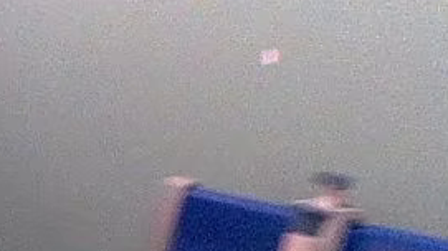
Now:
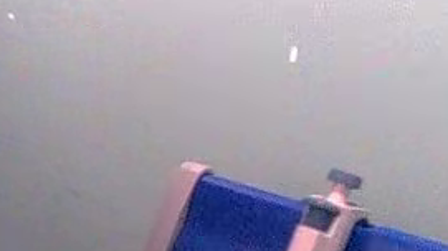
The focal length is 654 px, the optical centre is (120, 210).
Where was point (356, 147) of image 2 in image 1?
[342, 148]
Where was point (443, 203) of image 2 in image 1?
[437, 197]
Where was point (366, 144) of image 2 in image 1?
[352, 144]
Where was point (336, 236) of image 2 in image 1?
[328, 240]
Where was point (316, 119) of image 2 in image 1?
[300, 123]
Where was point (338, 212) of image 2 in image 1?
[328, 215]
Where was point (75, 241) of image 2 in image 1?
out of view
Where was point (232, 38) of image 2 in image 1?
[208, 49]
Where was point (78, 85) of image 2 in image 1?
[58, 108]
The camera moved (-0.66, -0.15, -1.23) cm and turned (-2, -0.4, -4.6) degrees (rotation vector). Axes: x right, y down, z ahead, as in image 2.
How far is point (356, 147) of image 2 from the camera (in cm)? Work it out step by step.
In image 1: (342, 148)
Lens distortion: small
With the camera's turn undone = (342, 148) rotated by (2, 0.4, 4.6) degrees = (353, 143)
Parallax in y = 143 - 147 = -4 px, too small to triangulate
Depth by eye ≈ 47.9 cm
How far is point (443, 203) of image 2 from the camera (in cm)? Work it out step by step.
In image 1: (437, 197)
Lens distortion: small
With the camera's turn undone = (437, 197) rotated by (2, 0.4, 4.6) degrees = (444, 200)
Parallax in y = 200 - 203 = -3 px, too small to triangulate
Depth by eye ≈ 43.3 cm
